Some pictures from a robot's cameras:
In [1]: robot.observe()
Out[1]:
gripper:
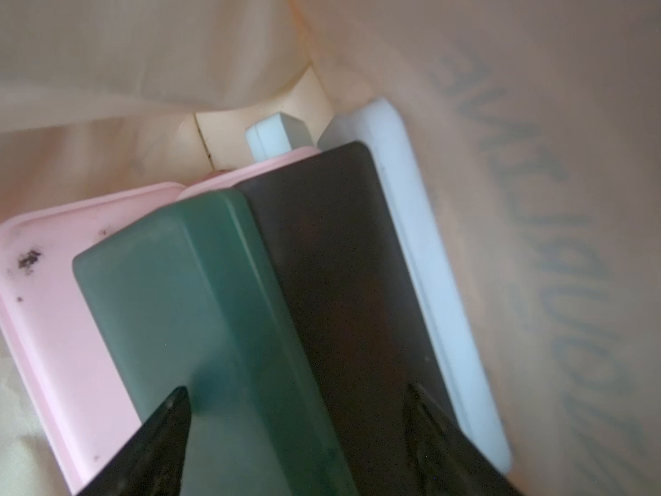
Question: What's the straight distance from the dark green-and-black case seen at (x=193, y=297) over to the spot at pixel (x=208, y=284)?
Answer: 0.7cm.

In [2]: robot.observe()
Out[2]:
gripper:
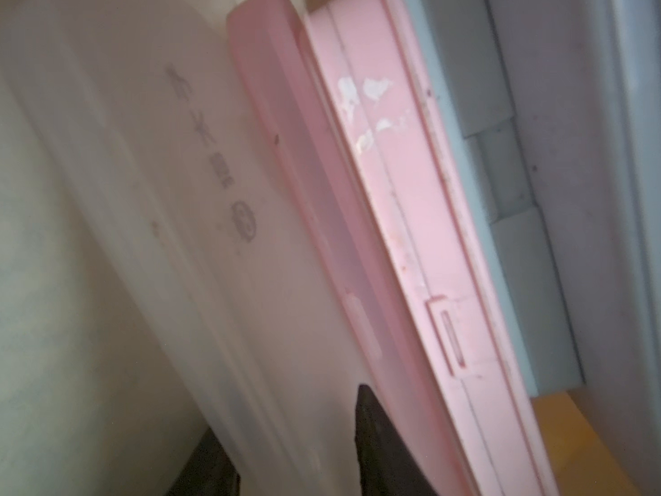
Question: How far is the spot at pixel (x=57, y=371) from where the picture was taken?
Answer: 5.9cm.

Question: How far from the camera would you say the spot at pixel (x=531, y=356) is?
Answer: 14.1cm.

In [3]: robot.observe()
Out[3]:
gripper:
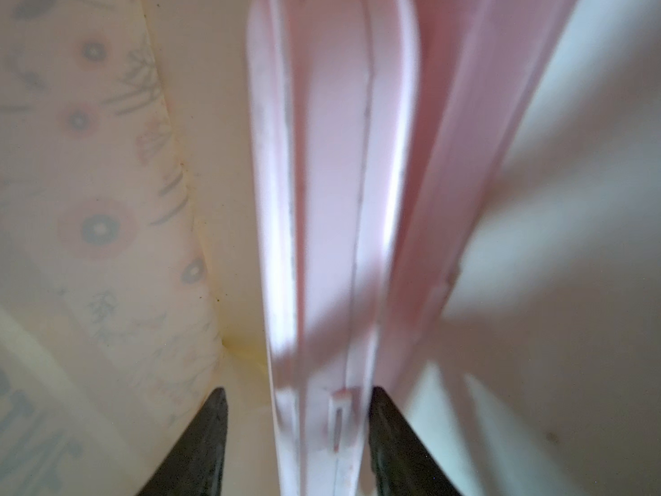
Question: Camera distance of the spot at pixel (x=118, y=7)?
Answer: 11.1cm.

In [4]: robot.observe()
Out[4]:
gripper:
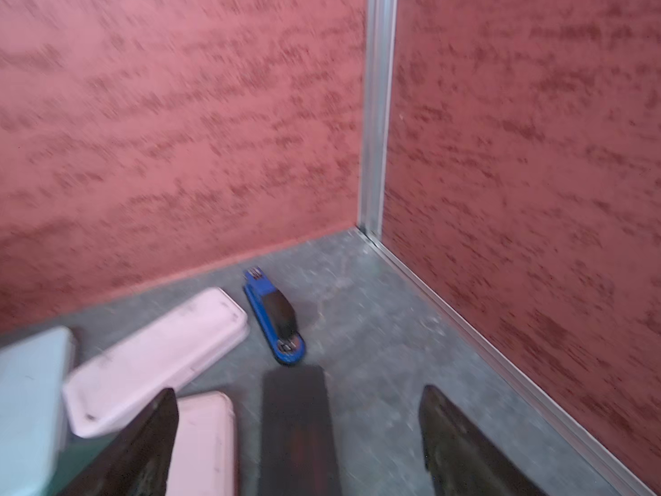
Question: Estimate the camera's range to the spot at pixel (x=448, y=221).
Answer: 47.5cm.

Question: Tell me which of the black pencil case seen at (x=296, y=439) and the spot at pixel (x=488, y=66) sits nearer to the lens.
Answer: The black pencil case seen at (x=296, y=439).

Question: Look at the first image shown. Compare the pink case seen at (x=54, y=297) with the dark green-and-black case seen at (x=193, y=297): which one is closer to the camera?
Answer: The dark green-and-black case.

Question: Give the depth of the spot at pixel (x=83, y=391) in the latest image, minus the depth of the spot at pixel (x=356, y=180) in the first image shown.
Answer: 15.8cm.

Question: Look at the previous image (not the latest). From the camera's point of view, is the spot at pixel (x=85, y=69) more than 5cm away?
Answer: Yes.

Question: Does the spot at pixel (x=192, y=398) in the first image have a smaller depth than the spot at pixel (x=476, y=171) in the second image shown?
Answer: Yes.

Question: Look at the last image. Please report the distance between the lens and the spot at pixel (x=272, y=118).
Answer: 46.3cm.

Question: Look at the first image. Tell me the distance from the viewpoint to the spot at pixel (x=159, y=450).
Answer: 7.0cm.

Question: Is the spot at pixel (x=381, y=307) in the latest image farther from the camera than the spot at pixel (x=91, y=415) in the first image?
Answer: Yes.

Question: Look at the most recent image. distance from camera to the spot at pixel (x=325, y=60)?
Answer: 46.2cm.

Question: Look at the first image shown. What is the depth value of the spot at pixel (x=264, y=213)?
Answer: 10.1cm.

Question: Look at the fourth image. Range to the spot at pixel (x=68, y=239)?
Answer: 40.2cm.

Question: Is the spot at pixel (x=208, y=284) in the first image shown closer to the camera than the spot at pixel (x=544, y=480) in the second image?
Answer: Yes.

